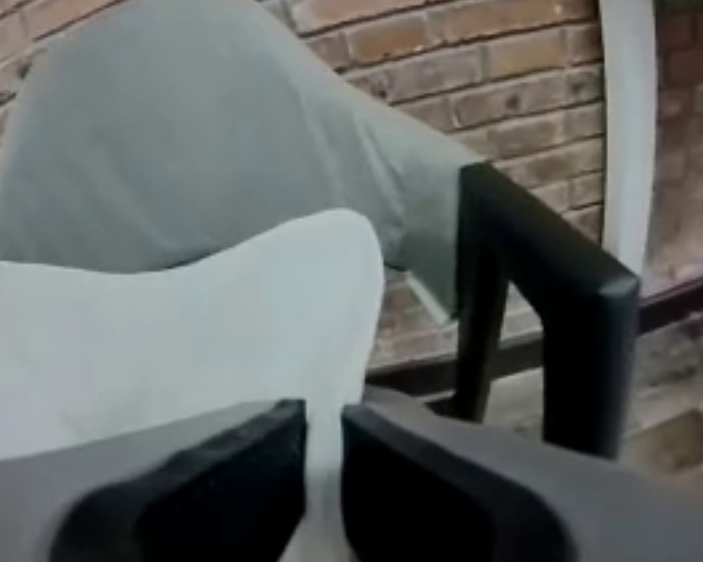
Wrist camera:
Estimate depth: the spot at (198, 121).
Approximately 0.325m
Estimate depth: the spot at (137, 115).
Approximately 0.324m
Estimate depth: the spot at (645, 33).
Approximately 0.397m
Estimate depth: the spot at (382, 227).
Approximately 0.301m
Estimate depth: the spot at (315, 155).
Approximately 0.307m
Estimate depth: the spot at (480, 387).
Approximately 0.290m
